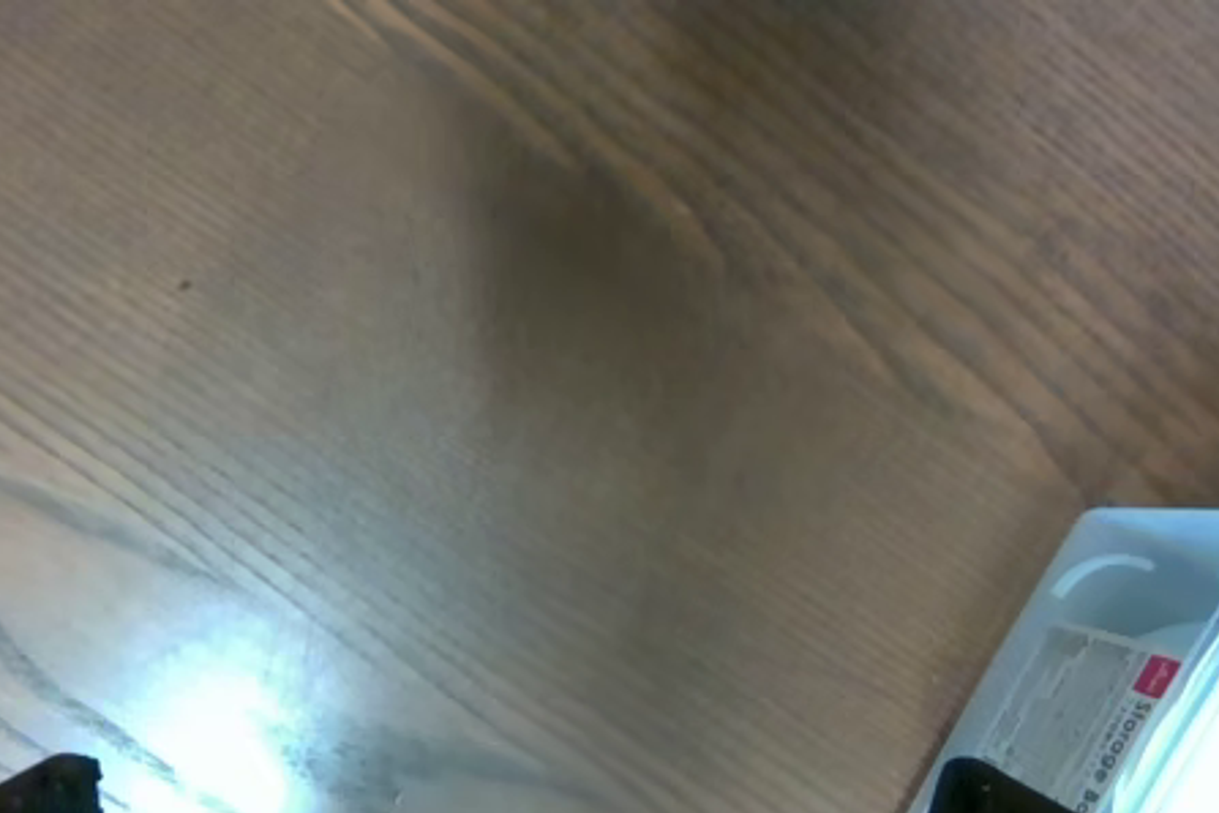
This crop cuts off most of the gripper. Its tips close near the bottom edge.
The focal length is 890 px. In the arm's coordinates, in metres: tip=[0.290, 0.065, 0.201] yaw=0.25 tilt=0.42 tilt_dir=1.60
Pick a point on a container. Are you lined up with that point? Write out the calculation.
Container: at (1190, 596)
Going straight down, the gripper lands at: (437, 560)
Error right in the image ≈ 0.219 m
Error up in the image ≈ -0.001 m
Image right, in the arm's axes = (cos(yaw), sin(yaw)) = (cos(0.25), sin(0.25)) = (0.969, 0.247)
Image up, in the arm's axes = (-sin(yaw), cos(yaw)) = (-0.247, 0.969)
Move = error right · image right + error up · image up = 0.219 · (0.969, 0.247) + (-0.001) · (-0.247, 0.969) = (0.212, 0.053) m
New position = tip + move = (0.290, 0.065) + (0.212, 0.053) = (0.502, 0.118) m
Length of the move = √(0.212² + 0.053²) = 0.219 m
Lined up (within 0.02 m)? 0.219 ≥ 0.02, so no
